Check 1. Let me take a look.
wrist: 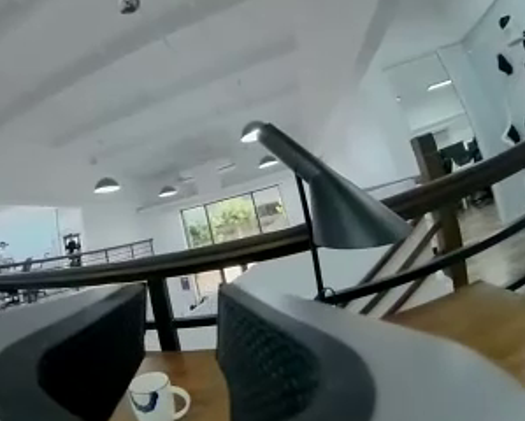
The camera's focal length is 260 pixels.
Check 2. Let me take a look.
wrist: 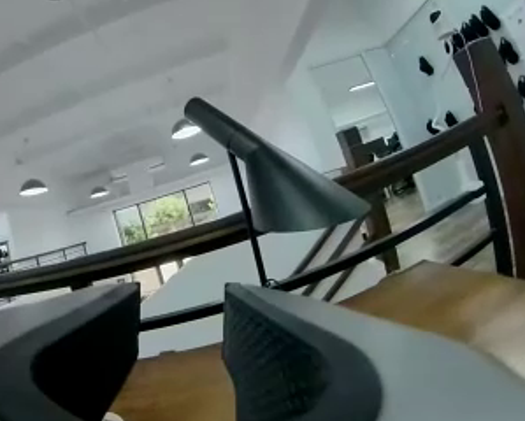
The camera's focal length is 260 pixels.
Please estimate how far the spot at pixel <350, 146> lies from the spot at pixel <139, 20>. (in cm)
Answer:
324
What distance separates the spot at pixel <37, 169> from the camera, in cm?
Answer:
487
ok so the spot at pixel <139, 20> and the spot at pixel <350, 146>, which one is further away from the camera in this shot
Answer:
spot at pixel <139, 20>
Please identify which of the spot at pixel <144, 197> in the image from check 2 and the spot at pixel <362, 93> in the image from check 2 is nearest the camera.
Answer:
spot at pixel <362, 93> in the image from check 2
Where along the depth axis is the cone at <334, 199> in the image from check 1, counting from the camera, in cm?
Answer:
50
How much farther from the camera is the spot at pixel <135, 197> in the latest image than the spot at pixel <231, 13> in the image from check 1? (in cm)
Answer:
317
